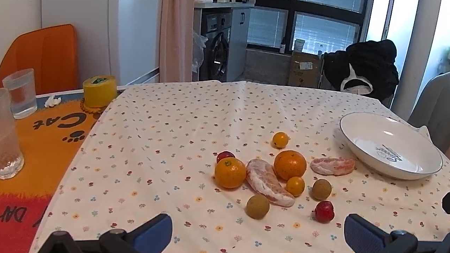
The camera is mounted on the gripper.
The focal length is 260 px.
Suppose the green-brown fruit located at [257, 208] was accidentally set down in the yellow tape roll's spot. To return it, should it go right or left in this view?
right

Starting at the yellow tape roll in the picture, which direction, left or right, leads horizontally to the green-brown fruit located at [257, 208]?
right

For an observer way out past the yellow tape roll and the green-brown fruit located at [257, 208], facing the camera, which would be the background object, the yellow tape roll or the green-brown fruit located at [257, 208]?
the green-brown fruit

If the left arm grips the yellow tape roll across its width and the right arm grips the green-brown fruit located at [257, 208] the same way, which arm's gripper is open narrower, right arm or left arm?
right arm

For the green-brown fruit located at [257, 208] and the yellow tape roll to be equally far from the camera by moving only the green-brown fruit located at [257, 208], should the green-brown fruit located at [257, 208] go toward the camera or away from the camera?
away from the camera

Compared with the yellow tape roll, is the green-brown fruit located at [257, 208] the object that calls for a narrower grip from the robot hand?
yes

